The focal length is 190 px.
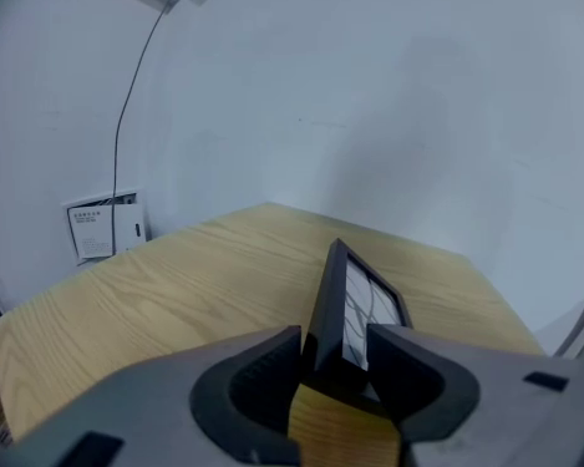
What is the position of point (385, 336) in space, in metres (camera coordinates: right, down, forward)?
(0.041, 0.048, 0.072)

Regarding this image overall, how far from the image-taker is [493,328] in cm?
14.8

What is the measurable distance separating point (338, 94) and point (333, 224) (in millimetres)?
337

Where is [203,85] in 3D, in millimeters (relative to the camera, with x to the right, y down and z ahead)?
(-329, -501, 541)

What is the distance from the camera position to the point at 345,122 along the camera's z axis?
0.414 meters

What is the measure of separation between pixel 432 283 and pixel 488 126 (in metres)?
0.424

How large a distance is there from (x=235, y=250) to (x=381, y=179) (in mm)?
371

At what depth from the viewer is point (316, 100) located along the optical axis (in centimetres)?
42.4

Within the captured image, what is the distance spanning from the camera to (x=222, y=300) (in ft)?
0.619

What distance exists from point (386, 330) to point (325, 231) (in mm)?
332

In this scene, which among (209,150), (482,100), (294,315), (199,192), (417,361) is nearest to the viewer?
(417,361)

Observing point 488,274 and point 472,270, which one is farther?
point 488,274

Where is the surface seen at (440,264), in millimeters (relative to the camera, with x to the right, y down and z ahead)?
(309, 69, 316)

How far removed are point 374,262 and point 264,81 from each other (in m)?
0.562

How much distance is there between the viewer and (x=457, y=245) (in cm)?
38.1

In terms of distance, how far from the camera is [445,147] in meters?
0.330

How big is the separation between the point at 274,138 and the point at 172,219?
586 mm

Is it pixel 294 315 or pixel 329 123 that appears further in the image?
pixel 329 123

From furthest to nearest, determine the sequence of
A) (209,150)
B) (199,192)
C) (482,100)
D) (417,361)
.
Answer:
(199,192), (209,150), (482,100), (417,361)

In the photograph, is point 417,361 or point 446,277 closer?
point 417,361

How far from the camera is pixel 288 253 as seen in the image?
0.296 meters

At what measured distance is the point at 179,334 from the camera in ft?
0.471

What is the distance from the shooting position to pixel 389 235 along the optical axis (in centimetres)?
43.5
